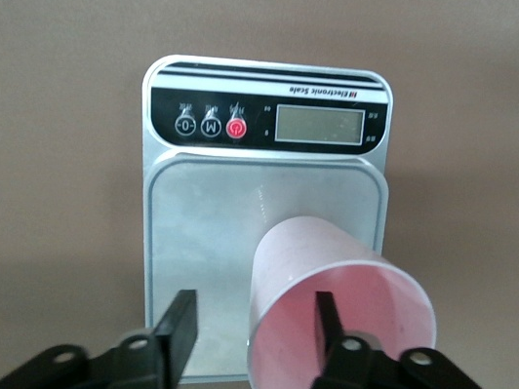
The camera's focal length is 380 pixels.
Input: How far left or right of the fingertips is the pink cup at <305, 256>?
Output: I'd say 0.8 inches to the right.
